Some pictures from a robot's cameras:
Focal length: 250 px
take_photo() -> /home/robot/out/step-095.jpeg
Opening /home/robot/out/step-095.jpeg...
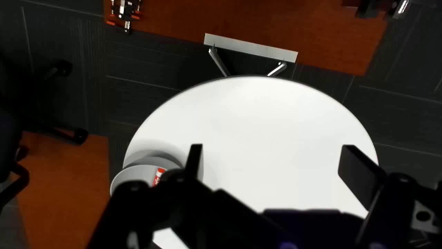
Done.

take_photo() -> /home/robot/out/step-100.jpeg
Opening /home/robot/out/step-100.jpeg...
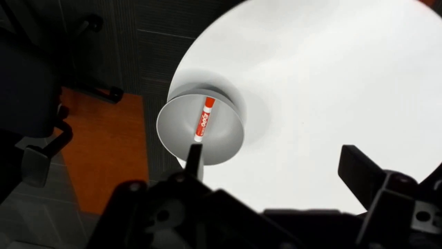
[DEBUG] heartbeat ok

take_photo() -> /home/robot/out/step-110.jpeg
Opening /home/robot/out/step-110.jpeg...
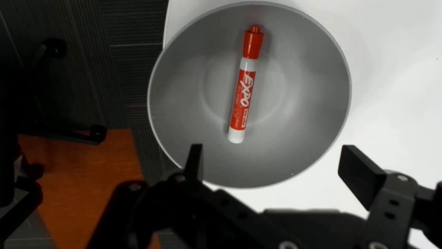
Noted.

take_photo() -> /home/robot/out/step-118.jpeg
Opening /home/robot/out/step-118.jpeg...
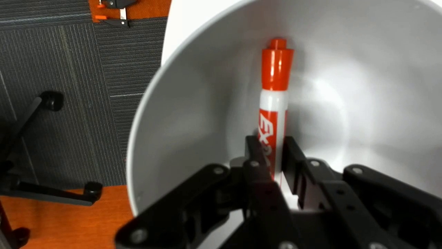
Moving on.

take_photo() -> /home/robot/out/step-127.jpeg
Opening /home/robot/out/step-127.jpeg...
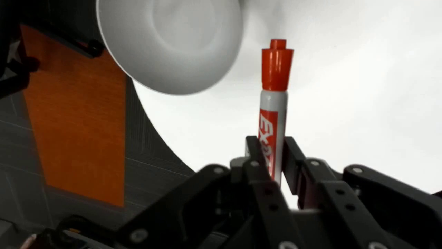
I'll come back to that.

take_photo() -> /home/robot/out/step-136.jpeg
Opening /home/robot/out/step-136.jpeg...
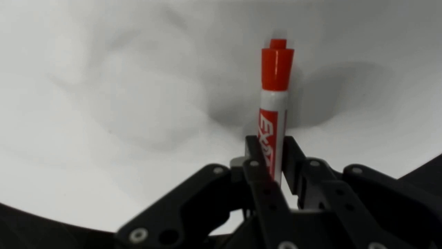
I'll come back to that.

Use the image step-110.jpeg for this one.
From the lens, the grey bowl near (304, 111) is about 26.3 cm away.
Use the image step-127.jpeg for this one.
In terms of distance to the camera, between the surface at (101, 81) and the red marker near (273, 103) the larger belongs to the surface at (101, 81).
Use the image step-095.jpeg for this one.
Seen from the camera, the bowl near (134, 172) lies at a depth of 57.7 cm.
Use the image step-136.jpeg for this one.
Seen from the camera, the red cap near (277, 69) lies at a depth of 14.5 cm.
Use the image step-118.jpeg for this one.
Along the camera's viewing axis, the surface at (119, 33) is 83.3 cm out.
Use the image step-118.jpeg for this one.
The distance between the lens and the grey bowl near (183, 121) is 13.4 cm.
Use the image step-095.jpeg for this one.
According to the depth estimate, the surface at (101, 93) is 127.6 cm from the camera.
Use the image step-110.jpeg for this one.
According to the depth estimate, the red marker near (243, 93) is 25.2 cm from the camera.
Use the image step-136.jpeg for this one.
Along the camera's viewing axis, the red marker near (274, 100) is 15.1 cm out.
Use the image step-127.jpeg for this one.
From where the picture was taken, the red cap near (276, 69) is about 14.3 cm away.
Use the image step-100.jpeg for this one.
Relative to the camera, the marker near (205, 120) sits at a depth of 52.1 cm.
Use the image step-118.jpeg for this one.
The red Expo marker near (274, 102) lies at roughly 14.6 cm from the camera.
